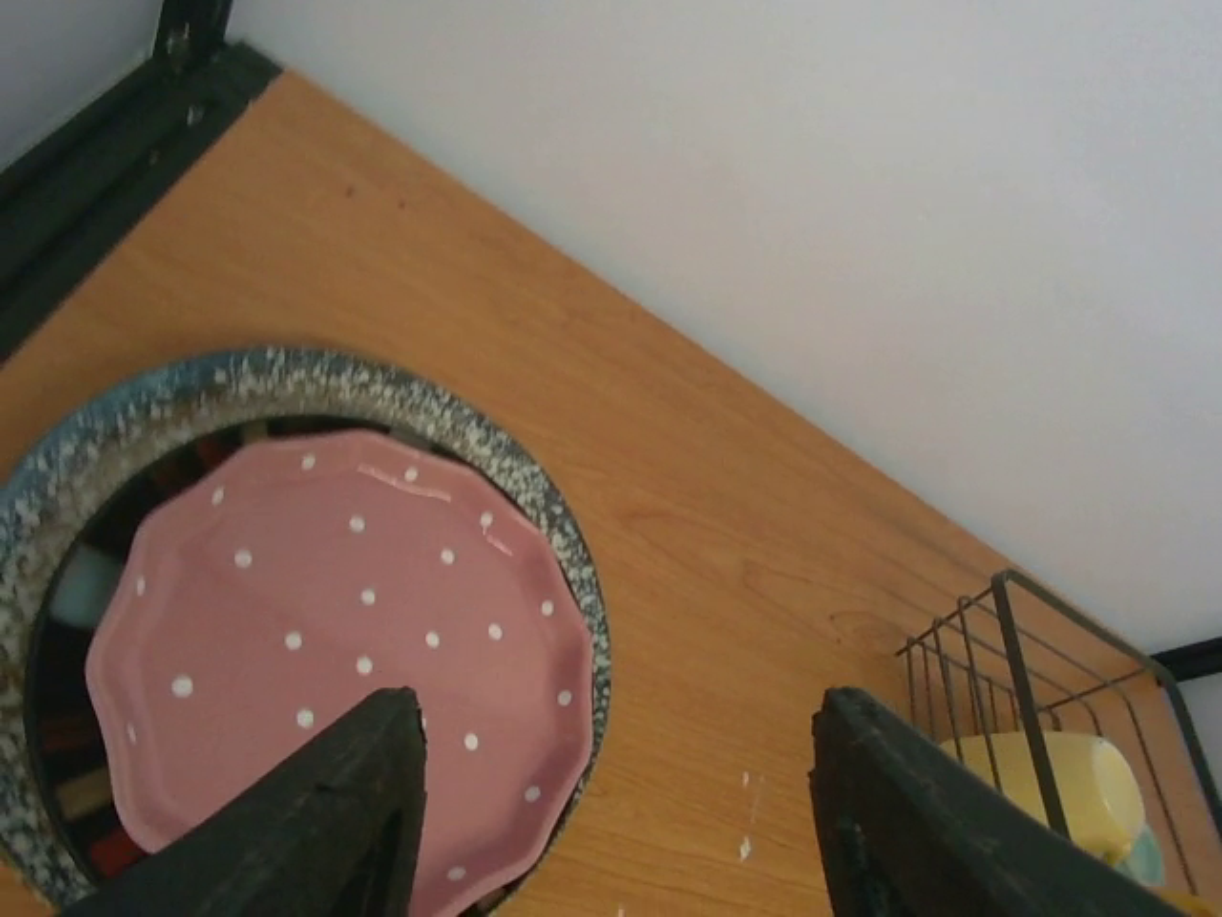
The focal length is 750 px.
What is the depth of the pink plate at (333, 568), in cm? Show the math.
Actual span ≈ 19.3 cm
Edge pixels: (110, 605), (591, 722)
Span in pixels = √((591 − 110)² + (722 − 605)²) = 495 px
Depth = focal length × actual span / span in pixels = 750 × 19.3 / 495 = 29.2 cm
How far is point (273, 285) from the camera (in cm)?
40.5
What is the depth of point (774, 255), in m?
0.572
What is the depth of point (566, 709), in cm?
33.7
